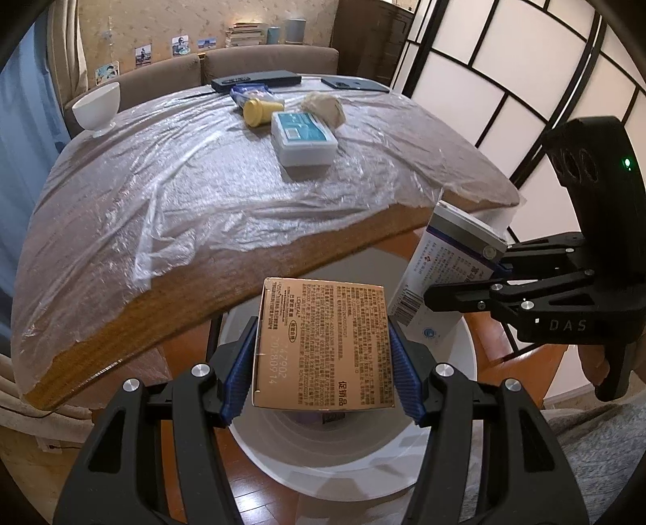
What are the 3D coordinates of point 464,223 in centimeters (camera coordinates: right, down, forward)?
(8.1, -2.2, 12.1)

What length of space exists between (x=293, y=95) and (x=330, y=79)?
0.451 feet

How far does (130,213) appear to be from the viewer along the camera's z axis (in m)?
0.155

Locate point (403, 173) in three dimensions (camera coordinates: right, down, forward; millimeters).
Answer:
(85, -93, 236)

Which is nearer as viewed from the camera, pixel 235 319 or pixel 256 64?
pixel 235 319

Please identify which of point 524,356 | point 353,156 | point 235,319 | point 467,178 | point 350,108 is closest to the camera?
point 235,319

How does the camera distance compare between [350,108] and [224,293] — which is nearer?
[224,293]

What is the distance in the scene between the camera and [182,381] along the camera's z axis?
0.064 metres

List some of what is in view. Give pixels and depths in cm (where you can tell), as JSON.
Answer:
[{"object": "gold cardboard box", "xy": [323, 343], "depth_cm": 8.8}, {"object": "white trash bin", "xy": [307, 456]}, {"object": "wooden table", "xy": [194, 282], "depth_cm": 13.8}, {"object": "white bowl", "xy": [97, 106]}, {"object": "yellow container", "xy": [260, 111], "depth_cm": 22.4}, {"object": "crumpled paper ball", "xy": [324, 106], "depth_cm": 21.7}]

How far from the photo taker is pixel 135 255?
138 mm

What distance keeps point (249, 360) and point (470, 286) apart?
4.84 inches

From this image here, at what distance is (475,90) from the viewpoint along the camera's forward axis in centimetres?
72.6

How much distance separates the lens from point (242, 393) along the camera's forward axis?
74 millimetres

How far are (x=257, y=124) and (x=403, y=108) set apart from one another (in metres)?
0.288

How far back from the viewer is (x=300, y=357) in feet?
0.275

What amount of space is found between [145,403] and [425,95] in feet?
4.491

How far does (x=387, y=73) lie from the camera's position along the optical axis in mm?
1469

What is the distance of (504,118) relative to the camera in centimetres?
69.3
